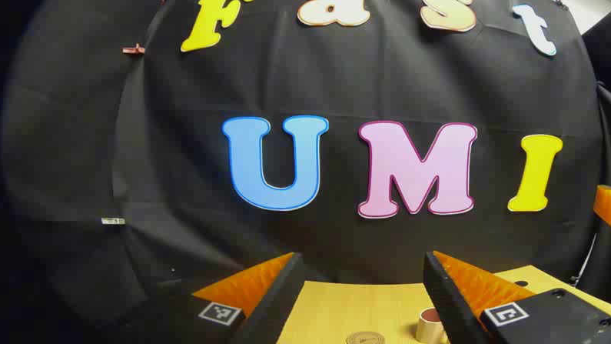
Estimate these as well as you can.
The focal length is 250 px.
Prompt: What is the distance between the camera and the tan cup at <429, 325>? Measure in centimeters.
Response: 37.7 centimetres

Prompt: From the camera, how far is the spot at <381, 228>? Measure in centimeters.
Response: 69.3 centimetres

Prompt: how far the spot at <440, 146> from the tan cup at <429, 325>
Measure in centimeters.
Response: 53.8 centimetres

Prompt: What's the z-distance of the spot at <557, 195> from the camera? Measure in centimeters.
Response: 50.9 centimetres

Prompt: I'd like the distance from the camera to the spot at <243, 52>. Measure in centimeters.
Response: 70.7 centimetres

